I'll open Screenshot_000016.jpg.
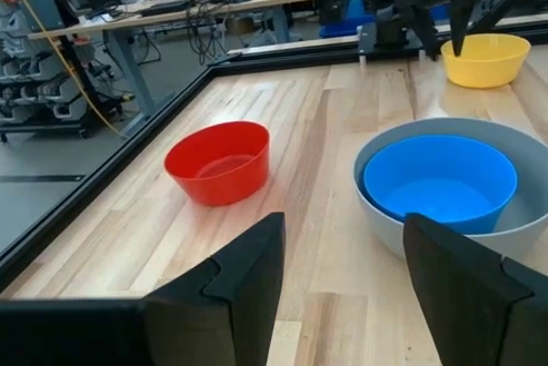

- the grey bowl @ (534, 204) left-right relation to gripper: right
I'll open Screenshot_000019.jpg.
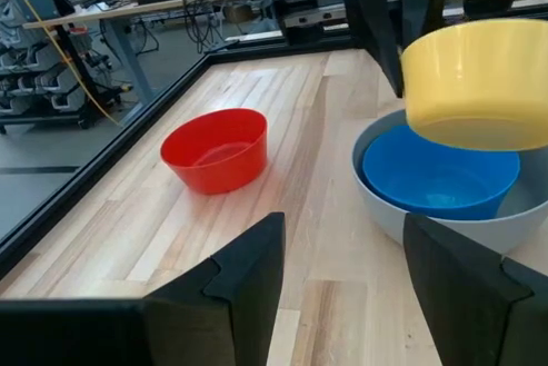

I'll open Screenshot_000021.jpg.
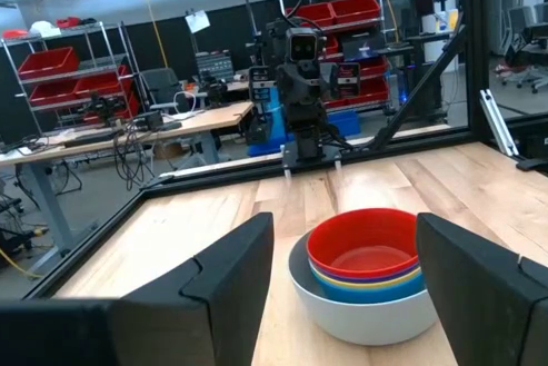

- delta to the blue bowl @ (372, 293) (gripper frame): right: 0.036m, down: 0.136m and forward: 0.140m
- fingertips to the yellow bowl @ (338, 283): 0.205m
